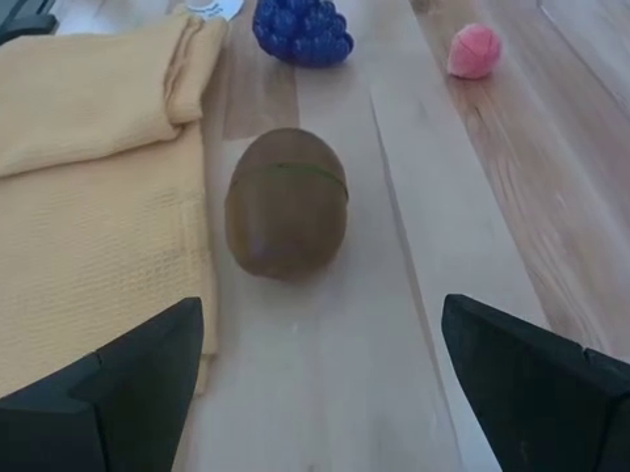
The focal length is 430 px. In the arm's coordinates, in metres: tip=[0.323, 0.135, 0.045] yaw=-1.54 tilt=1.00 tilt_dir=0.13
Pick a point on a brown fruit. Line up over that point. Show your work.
Brown fruit: pixel (286, 196)
Where the gripper would land: (338, 386)
Gap right in the picture ≈ -0.013 m
Gap up in the picture ≈ 0.058 m
Picture right, in the arm's axes = (cos(yaw), sin(yaw)) = (cos(-1.54), sin(-1.54)) = (0.031, -1.000)
Picture up, in the arm's axes = (-sin(yaw), cos(yaw)) = (1.000, 0.031)
Move = gap right * picture right + gap up * picture up = -0.013 * (0.031, -1.000) + 0.058 * (1.000, 0.031) = (0.058, 0.015) m
New position = tip + move = (0.323, 0.135) + (0.058, 0.015) = (0.381, 0.150) m
Distance to move = sqrt(0.058^2 + 0.015^2) = 0.060 m
Already lined up (within 0.02 m)? 0.060 >= 0.02, so no
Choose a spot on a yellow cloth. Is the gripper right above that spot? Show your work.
Yellow cloth: pixel (38, 257)
Where the gripper would land: (338, 386)
Gap right in the picture ≈ -0.143 m
Gap up in the picture ≈ 0.067 m
Picture right, in the arm's axes = (cos(yaw), sin(yaw)) = (cos(-1.54), sin(-1.54)) = (0.031, -1.000)
Picture up, in the arm's axes = (-sin(yaw), cos(yaw)) = (1.000, 0.031)
Move = gap right * picture right + gap up * picture up = -0.143 * (0.031, -1.000) + 0.067 * (1.000, 0.031) = (0.063, 0.145) m
New position = tip + move = (0.323, 0.135) + (0.063, 0.145) = (0.386, 0.280) m
Distance to move = sqrt(0.063^2 + 0.145^2) = 0.158 m
Lined up (within 0.02 m)? 0.158 >= 0.02, so no
